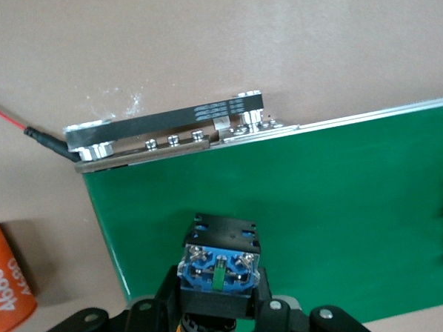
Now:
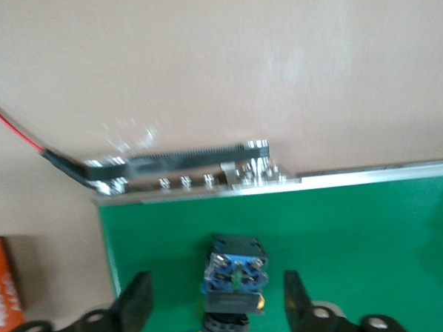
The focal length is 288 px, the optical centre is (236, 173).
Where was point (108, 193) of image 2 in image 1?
[90, 158]
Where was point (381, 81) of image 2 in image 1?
[382, 12]
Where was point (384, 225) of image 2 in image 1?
[396, 166]
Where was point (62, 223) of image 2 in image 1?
[59, 204]
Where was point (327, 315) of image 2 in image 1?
on the gripper
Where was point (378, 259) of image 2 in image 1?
[394, 205]
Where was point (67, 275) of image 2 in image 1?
[73, 256]
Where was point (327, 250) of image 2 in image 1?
[336, 199]
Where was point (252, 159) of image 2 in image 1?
[245, 113]
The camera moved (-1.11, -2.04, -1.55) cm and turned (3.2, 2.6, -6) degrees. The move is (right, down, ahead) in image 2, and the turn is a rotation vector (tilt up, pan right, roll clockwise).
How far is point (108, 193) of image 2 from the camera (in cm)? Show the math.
Match in image 1: (90, 158)
Lens distortion: small
With the camera's turn undone = (90, 158) rotated by (-3.2, -2.6, 6) degrees = (75, 158)
Parallax in y = 158 - 193 = -35 px
Pixels from centre = 158 - 173 = -15 px
Depth = (focal length · move down - pixels from centre · move ahead) / parallax = (288 · (-2.04) - (-15) · (-1.55)) / (-35) = (-587.52 - 23.25) / (-35) = -610.77 / (-35) = 17.5 cm
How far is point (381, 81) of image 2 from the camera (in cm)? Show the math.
Match in image 1: (382, 12)
Lens distortion: small
With the camera's turn undone = (382, 12) rotated by (-3.2, -2.6, 6) degrees = (377, 50)
Parallax in y = 50 - 81 = -31 px
Pixels from centre = 50 - 173 = -123 px
Depth = (focal length · move down - pixels from centre · move ahead) / parallax = (288 · (-2.04) - (-123) · (-1.55)) / (-31) = (-587.52 - 190.65) / (-31) = -778.17 / (-31) = 25.1 cm
